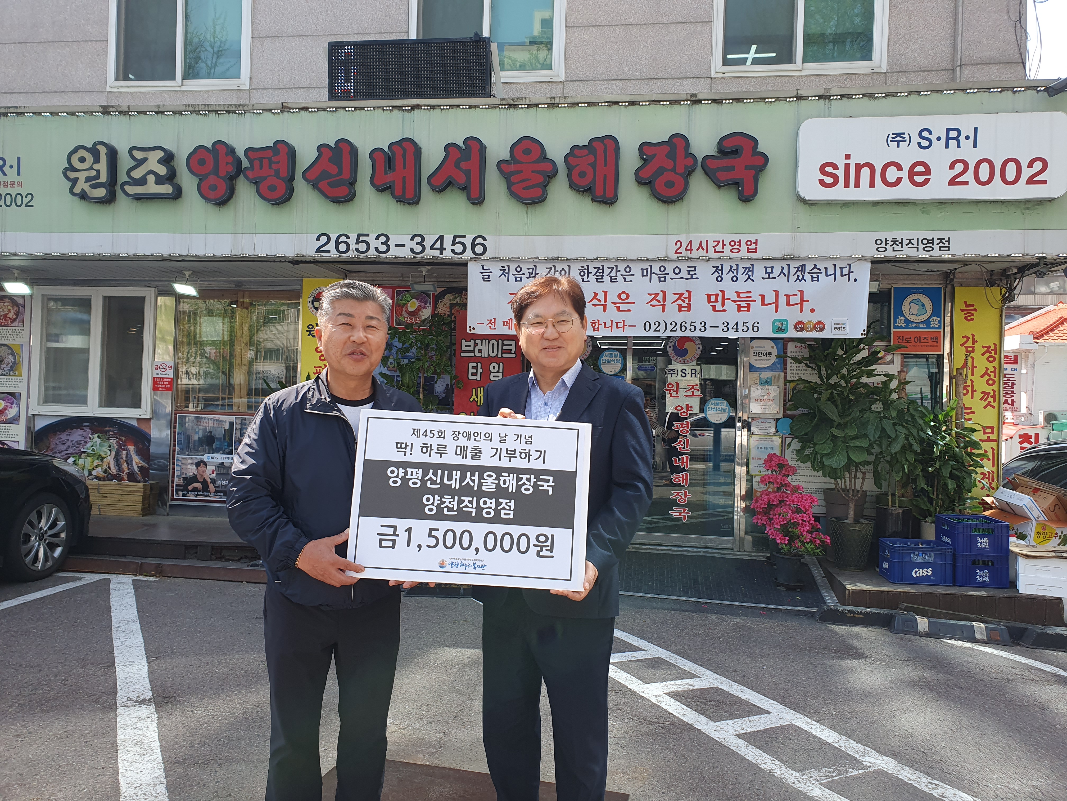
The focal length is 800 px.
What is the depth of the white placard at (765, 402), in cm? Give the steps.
Endpoints: (749, 400), (781, 400)
Physical size ≈ 28.0 cm
Apparent size = 781 - 749 = 32 px
Depth = focal length · physical size / apparent size = 800 · 28.0 / 32 = 700.0 cm
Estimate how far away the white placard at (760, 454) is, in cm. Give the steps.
Endpoints: (760, 435), (760, 475)
Physical size ≈ 35.2 cm
Apparent size = 475 - 435 = 40 px
Depth = focal length · physical size / apparent size = 800 · 35.2 / 40 = 704.0 cm
